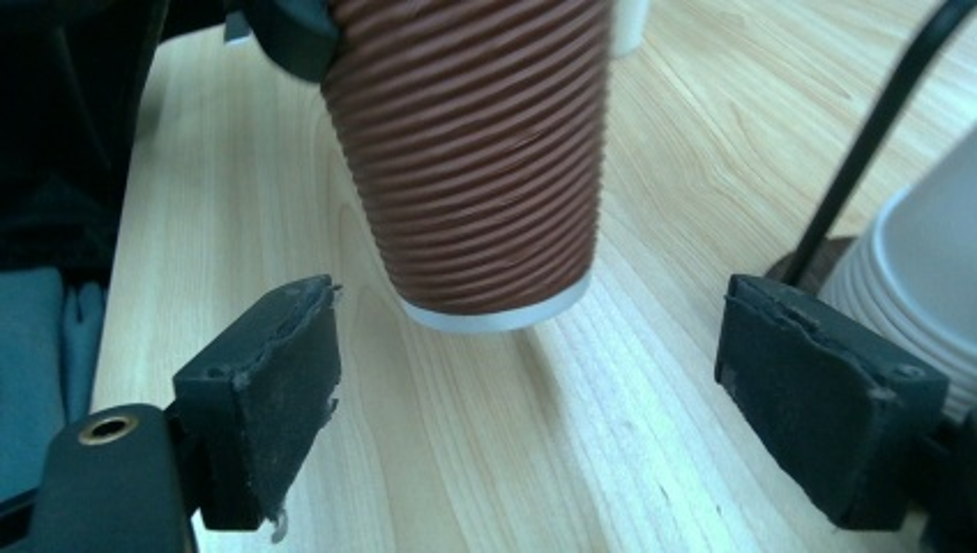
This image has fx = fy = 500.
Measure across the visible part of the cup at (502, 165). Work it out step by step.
Physical size ~ 5.9 cm
Endpoints: (349, 165), (600, 165)
Size in pixels = 600 - 349 = 251 px
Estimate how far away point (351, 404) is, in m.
0.200
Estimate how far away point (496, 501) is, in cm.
17.3
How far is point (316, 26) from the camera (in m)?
0.094
